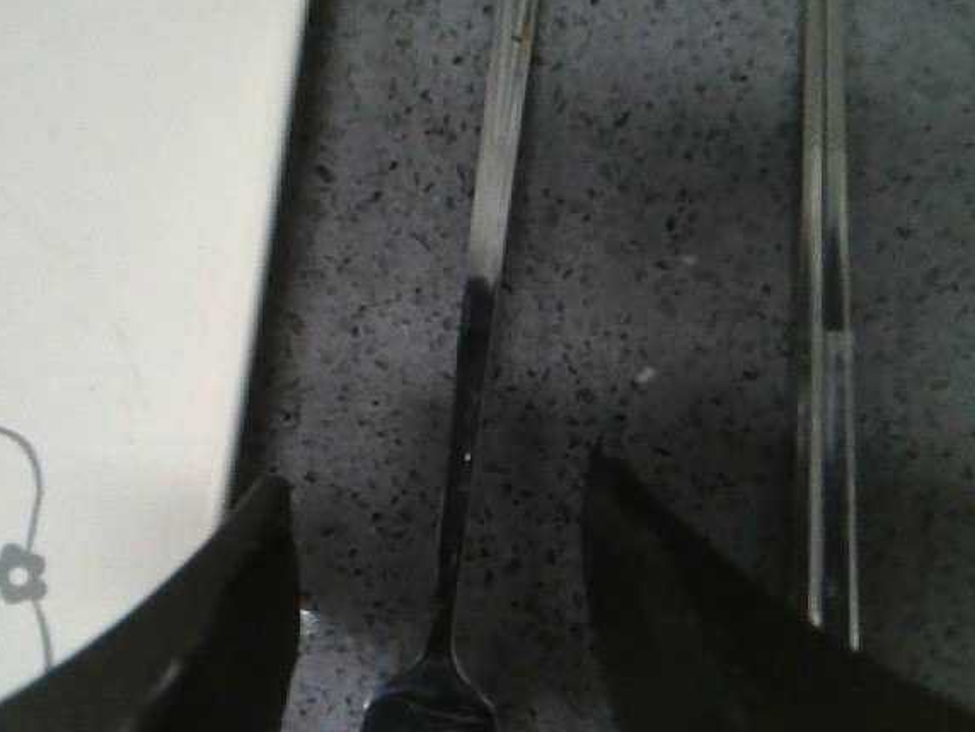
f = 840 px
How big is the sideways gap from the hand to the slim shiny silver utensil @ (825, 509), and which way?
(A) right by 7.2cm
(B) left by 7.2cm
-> (A)
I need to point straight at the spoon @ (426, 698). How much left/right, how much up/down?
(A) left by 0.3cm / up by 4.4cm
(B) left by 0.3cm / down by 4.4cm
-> (B)
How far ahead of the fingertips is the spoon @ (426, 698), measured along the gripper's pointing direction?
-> 1.5cm
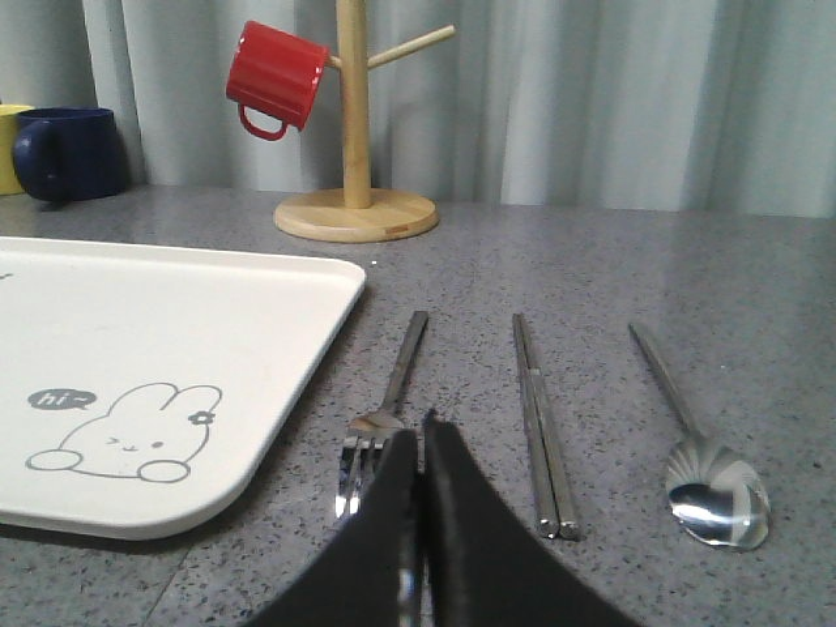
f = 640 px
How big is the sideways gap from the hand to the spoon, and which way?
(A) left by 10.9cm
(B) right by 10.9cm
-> (B)
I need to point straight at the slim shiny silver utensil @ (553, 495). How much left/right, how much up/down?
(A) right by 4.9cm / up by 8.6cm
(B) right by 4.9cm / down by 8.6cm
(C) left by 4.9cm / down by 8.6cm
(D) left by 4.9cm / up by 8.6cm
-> (B)
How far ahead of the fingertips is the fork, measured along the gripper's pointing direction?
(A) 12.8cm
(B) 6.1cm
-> (A)
